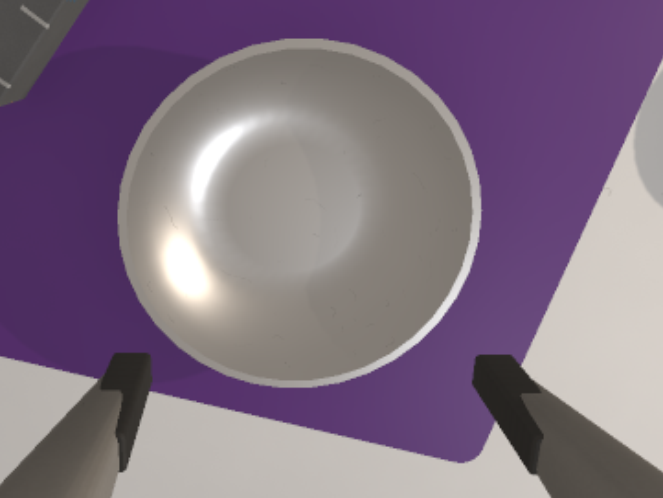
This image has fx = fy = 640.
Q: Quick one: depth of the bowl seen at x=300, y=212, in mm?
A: 240 mm
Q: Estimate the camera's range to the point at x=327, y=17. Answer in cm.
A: 22.3 cm
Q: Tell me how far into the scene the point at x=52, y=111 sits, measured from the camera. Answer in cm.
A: 21.9 cm
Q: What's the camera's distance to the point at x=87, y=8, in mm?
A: 210 mm
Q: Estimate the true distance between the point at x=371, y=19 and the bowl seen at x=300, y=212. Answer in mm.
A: 72 mm
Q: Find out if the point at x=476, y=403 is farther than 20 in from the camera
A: no
